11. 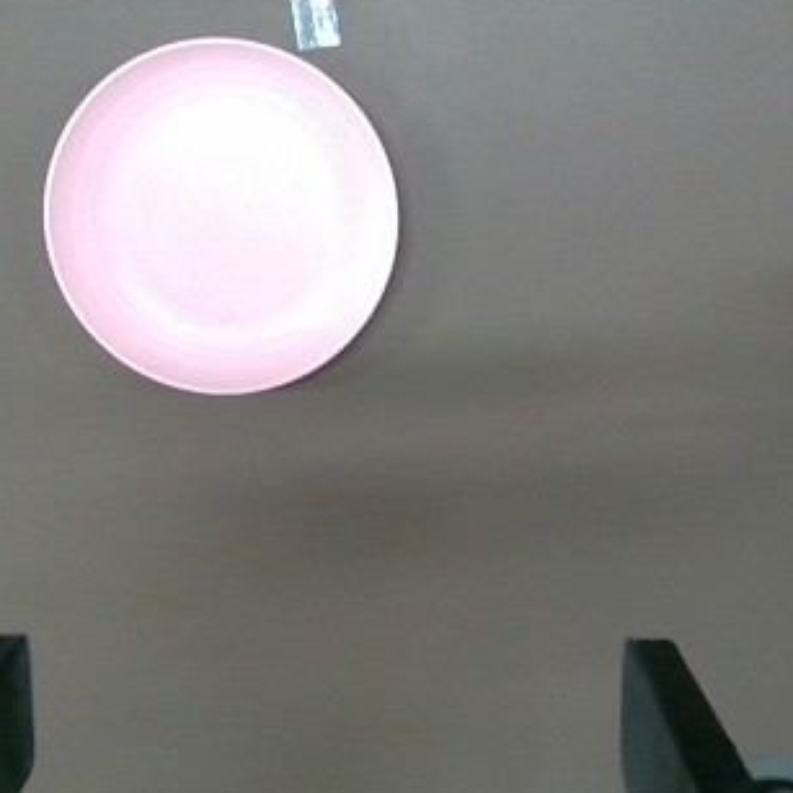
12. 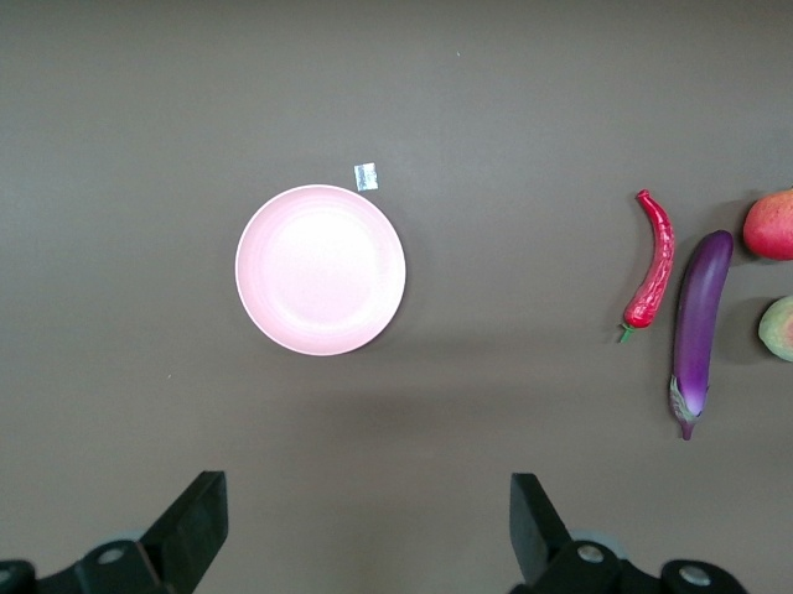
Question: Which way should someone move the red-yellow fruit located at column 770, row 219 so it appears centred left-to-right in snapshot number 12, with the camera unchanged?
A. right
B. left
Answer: B

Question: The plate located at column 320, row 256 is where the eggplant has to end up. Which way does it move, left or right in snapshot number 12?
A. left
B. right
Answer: A

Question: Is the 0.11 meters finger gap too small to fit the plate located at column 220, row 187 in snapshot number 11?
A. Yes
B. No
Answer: A

